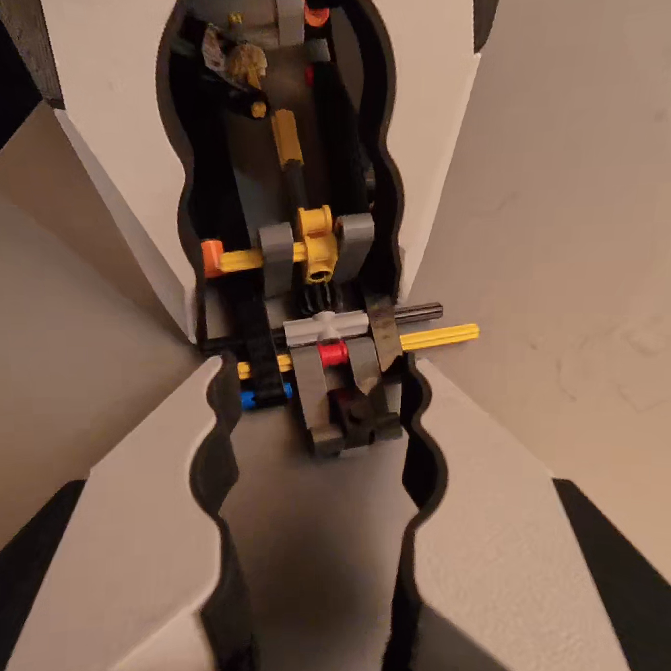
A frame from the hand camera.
<question>Can you tell if pixel (587, 485) is more than 4 inches away from the camera?</question>
<answer>Yes</answer>
<question>camera to pixel (457, 597) distance pls
(Unit: inches) Reply in plain English.</question>
<answer>Around 2.7 inches.</answer>
<question>How far does the camera sit from pixel (624, 612)? (Unit: inches) Reply in plain English.</question>
<answer>It's roughly 2.6 inches from the lens.</answer>
<question>What's the z-distance of pixel (440, 496) from the camera? (Unit: inches) Reply in plain English.</question>
<answer>Somewhere near 3.4 inches.</answer>
<question>Straight-line distance, pixel (420, 594) to pixel (587, 485)? (Unit: inches) Reply in plain English.</question>
<answer>Around 4.3 inches, point to point.</answer>
<question>From where this photo was taken, how far away is pixel (76, 641)? (Unit: inches) Reply in plain English.</question>
<answer>2.4 inches or so.</answer>
<question>Which one is deeper in the image, pixel (339, 519) or pixel (420, 594)? Reply in plain English.</question>
<answer>Pixel (339, 519) sits farther back.</answer>
<question>Distance between pixel (624, 612) and pixel (339, 519) please
(Unit: inches) Reply in plain English.</question>
<answer>They're about 3.4 inches apart.</answer>
